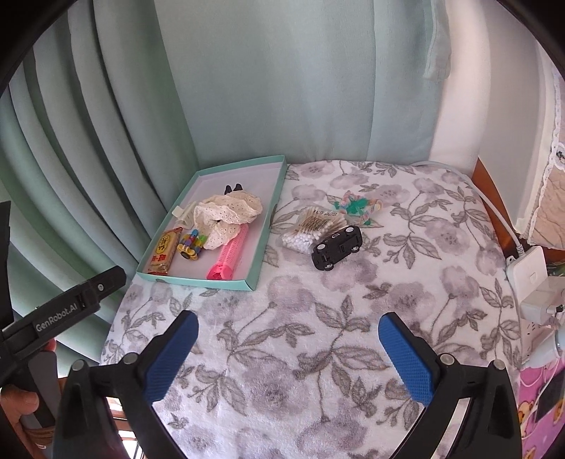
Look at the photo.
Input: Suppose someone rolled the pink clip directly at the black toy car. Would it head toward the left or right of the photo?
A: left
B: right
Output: B
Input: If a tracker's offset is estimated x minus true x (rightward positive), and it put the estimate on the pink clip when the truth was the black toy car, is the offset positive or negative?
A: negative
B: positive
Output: A
